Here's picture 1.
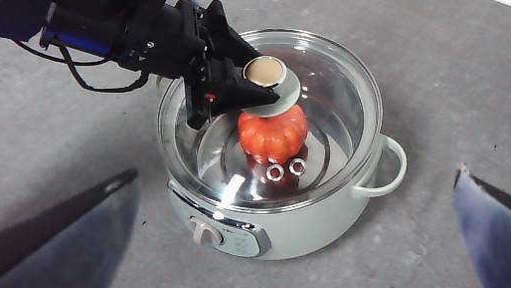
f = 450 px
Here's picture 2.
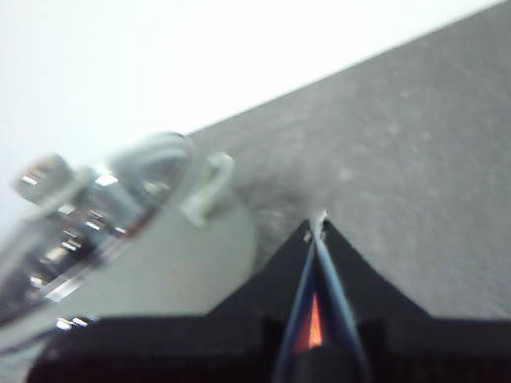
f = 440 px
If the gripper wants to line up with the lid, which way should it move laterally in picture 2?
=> left
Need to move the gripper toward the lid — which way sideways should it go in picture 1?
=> right
